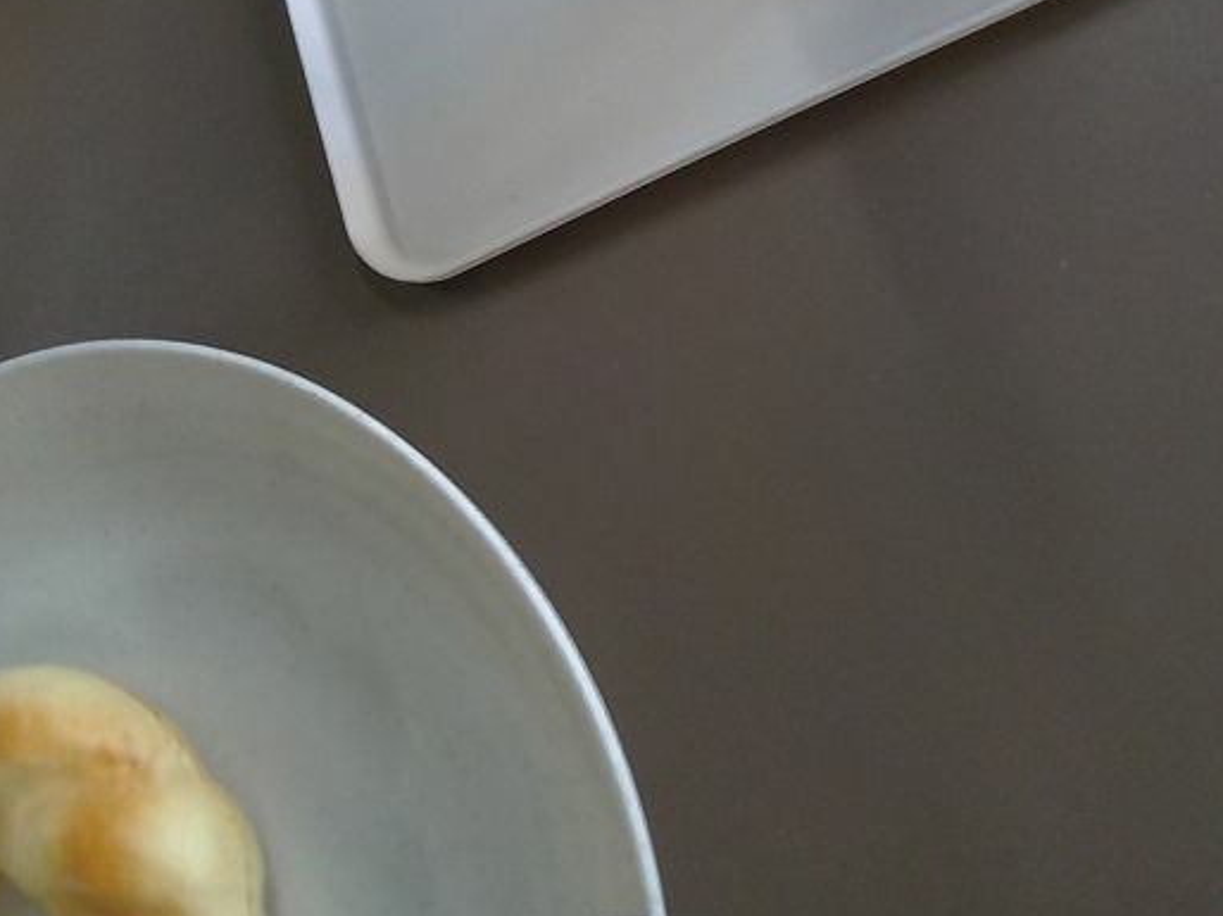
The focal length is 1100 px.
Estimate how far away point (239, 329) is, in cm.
44.1
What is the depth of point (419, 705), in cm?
18.4
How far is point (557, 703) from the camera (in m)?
0.165
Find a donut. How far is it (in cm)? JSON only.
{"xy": [41, 779], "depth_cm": 18.4}
